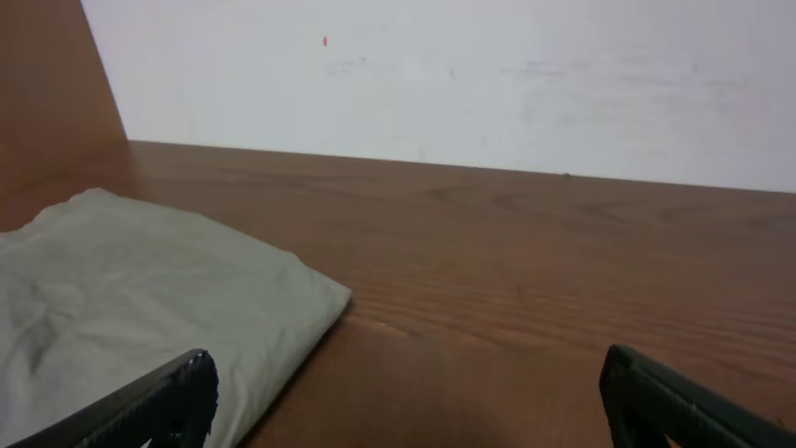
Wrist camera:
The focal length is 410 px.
the white cloth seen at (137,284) fingertip range (centimeters) = 25.5
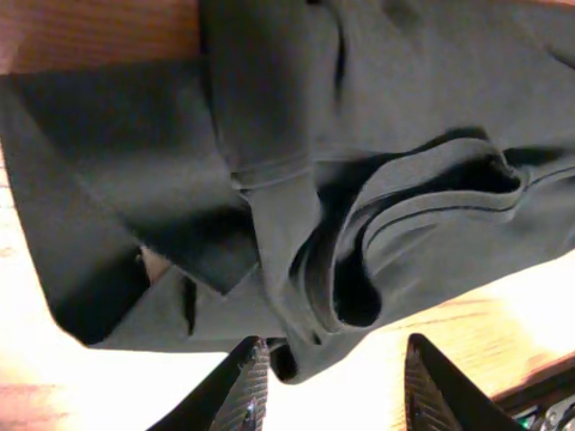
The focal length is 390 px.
the black fabric garment seen at (392,145) fingertip range (centimeters) = 12.8
